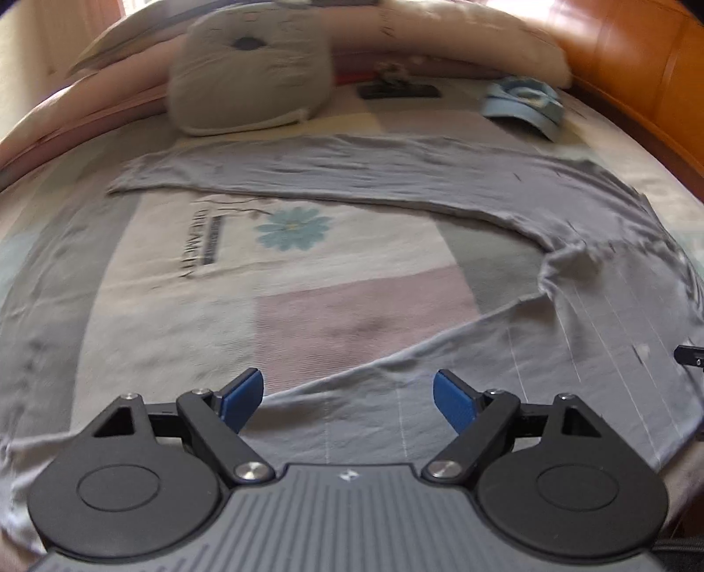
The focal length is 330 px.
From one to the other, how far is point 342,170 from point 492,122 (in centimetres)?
31.4

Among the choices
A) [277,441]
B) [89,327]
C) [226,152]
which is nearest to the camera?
[277,441]

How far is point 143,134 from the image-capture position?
53.1cm

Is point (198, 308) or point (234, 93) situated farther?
point (234, 93)

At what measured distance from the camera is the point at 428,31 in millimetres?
550

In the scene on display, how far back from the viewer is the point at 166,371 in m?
0.214

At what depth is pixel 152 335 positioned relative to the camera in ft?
0.769

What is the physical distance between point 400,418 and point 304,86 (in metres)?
0.503

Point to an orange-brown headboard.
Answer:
(638, 66)

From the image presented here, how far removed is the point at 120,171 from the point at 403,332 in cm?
53.2

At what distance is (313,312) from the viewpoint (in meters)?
0.247

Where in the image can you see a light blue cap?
(524,106)

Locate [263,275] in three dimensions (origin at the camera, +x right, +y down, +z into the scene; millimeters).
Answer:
(-72, -19, 273)

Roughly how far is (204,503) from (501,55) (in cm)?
93.9

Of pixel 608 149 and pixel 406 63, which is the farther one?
pixel 406 63

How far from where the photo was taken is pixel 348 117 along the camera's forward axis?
47.9 cm

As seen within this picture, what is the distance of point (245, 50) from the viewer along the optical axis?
452 millimetres

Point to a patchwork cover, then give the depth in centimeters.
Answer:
(308, 273), 27.3 centimeters

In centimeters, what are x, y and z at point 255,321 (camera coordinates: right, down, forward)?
(-7.1, 1.8, 24.3)

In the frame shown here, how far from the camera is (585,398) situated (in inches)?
7.26

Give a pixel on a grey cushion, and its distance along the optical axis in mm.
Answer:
[251,75], 436 mm
